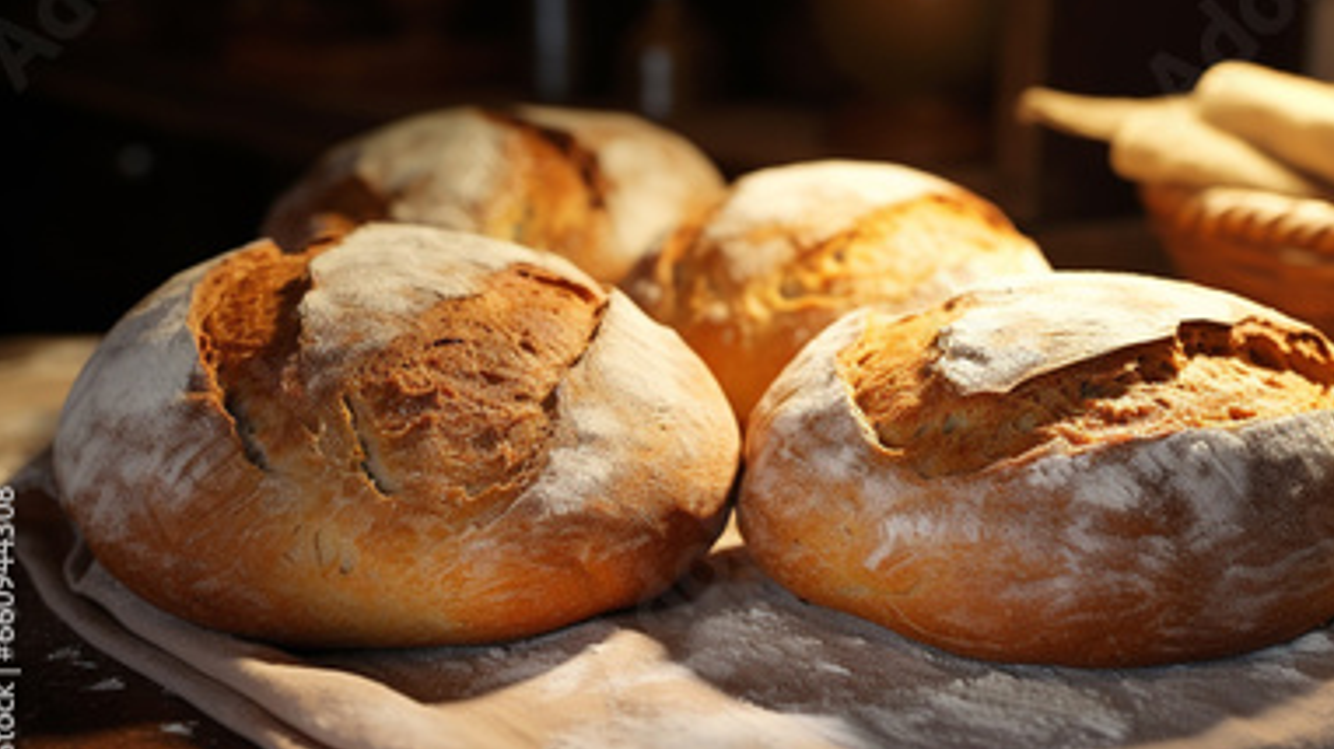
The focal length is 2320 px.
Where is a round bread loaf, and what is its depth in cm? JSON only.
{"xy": [390, 442], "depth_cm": 68.2}
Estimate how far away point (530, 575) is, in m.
0.677
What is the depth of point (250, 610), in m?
0.678
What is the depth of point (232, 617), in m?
0.682
